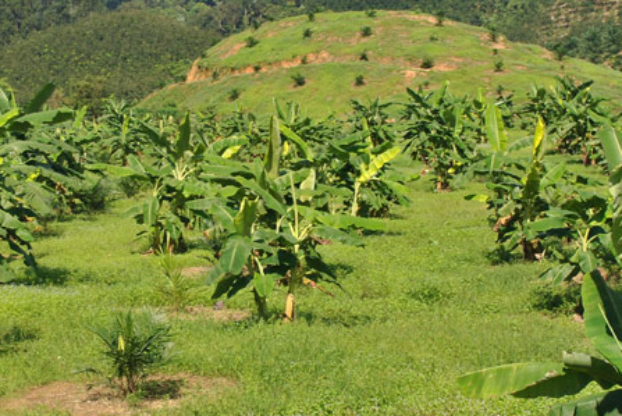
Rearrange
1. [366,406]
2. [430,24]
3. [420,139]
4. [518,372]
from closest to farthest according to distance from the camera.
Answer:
[518,372], [366,406], [420,139], [430,24]

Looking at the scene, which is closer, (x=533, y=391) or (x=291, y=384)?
(x=533, y=391)

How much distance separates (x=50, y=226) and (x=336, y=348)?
1237 cm

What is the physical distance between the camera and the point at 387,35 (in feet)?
245

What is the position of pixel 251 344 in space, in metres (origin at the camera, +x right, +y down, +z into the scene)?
(-0.63, 1.41, 9.65)

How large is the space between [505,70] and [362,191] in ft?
152

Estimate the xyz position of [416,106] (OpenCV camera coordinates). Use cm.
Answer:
(318, -308, 2818)

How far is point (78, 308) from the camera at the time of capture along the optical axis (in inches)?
449

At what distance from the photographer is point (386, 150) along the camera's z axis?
46.4 feet

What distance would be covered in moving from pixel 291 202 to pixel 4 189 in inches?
172

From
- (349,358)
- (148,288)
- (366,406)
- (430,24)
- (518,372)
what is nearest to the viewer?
(518,372)

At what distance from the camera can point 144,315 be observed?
9342 mm

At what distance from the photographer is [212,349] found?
956 cm

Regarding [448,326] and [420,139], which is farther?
[420,139]

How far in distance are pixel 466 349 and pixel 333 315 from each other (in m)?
2.24

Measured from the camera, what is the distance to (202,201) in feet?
37.7

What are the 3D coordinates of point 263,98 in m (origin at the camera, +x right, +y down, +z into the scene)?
(-3.37, -7.81, 65.37)

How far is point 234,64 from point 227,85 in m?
5.40

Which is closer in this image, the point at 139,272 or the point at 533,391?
the point at 533,391

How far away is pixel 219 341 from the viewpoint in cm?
988

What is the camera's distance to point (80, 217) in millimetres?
22240

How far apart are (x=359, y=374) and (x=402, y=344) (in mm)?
1344

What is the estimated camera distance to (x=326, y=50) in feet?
243
